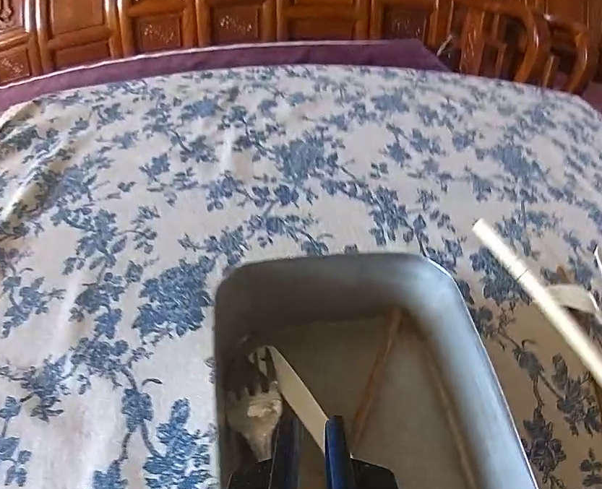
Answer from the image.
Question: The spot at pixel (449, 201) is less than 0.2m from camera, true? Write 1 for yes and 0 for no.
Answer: 0

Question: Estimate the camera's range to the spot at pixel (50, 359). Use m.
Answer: 0.240m

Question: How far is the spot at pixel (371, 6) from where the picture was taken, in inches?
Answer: 45.8in

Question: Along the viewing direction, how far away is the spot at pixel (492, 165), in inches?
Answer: 17.1in

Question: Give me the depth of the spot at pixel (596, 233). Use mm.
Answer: 359mm

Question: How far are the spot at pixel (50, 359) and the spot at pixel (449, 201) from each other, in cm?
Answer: 33.4cm

